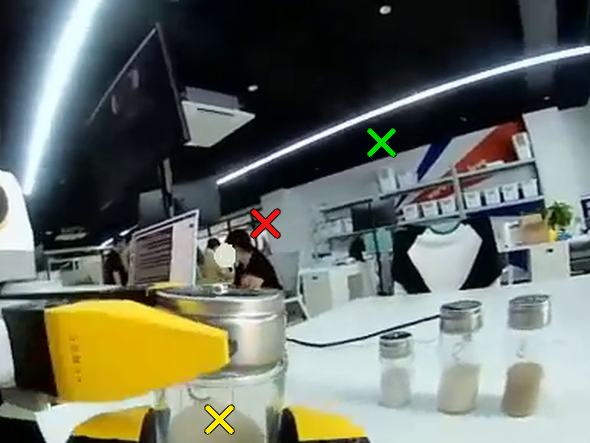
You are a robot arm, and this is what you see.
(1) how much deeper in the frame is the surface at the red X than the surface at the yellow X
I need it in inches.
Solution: 241.8 in
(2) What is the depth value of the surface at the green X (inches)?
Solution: 215.8 in
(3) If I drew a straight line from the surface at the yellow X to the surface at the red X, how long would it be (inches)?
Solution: 242.8 in
